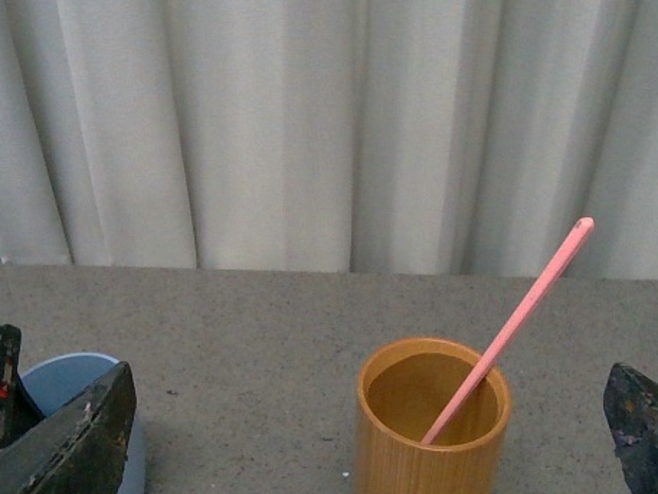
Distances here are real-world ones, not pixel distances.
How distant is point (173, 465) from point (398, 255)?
1.109 feet

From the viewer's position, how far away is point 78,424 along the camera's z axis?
0.267 feet

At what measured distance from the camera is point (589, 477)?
41.4 centimetres

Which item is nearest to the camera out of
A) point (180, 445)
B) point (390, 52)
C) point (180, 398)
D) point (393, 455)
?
point (393, 455)

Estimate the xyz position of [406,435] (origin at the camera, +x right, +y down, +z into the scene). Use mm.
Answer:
(49, 121, 367)

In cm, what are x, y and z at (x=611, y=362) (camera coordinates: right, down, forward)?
(25.3, 10.4, 52.0)

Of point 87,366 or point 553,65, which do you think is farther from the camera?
point 553,65

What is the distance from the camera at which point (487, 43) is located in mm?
548

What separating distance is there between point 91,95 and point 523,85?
0.415 m

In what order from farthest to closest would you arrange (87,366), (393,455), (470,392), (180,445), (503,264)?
(503,264), (180,445), (87,366), (470,392), (393,455)

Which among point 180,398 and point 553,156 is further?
point 553,156

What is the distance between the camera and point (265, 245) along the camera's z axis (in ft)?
2.047

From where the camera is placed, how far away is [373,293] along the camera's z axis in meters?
0.604

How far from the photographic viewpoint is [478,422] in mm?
329

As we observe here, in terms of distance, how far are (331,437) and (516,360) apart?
18.9 centimetres

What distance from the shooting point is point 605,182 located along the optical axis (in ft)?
2.062

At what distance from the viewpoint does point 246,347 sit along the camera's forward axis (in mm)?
526

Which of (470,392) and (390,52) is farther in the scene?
(390,52)

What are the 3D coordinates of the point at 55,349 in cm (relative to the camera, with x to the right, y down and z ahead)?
(-25.3, 9.5, 52.0)

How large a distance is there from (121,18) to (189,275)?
0.267 m

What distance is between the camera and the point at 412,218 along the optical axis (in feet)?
2.022

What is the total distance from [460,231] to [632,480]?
1.900 feet

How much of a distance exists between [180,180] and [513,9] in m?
0.365
